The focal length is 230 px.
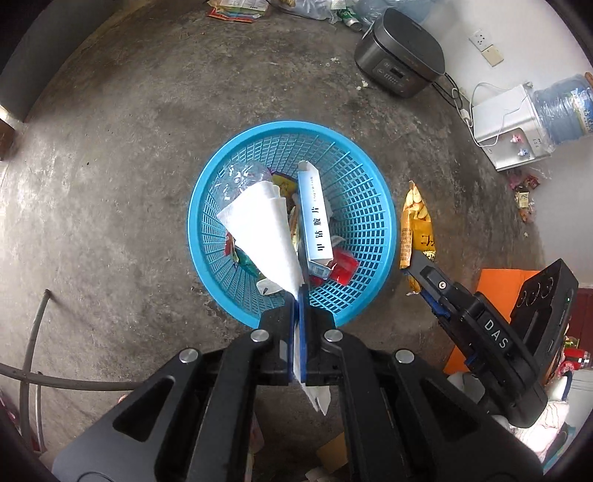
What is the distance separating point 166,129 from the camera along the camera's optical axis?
0.39 m

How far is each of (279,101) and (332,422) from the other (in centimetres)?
85.4

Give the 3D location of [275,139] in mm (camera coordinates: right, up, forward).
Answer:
(-28, 118, 262)

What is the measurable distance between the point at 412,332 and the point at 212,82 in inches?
33.32

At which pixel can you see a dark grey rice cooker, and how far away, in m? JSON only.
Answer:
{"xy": [400, 55], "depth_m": 0.402}

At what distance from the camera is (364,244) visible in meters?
0.33

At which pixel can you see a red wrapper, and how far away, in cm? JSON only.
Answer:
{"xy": [344, 265], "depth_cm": 31.9}

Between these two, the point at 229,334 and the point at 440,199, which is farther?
the point at 440,199

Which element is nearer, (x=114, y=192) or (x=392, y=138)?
(x=114, y=192)

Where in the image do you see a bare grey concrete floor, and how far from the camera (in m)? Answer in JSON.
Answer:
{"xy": [122, 156], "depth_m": 0.361}

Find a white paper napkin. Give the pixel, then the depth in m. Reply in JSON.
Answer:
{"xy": [263, 230], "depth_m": 0.140}

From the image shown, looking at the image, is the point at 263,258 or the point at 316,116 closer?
the point at 263,258

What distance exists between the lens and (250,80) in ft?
1.48

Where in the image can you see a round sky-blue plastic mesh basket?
(355, 193)

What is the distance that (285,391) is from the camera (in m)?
0.44

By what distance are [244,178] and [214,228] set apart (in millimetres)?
68

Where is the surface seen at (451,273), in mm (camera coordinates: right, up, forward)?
(500, -123, 615)

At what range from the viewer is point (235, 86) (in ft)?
1.45

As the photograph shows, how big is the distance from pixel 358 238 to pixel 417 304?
1.257ft

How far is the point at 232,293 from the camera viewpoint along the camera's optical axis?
9.31 inches

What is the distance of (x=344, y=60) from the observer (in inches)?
21.25

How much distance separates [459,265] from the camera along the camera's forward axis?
2.063ft
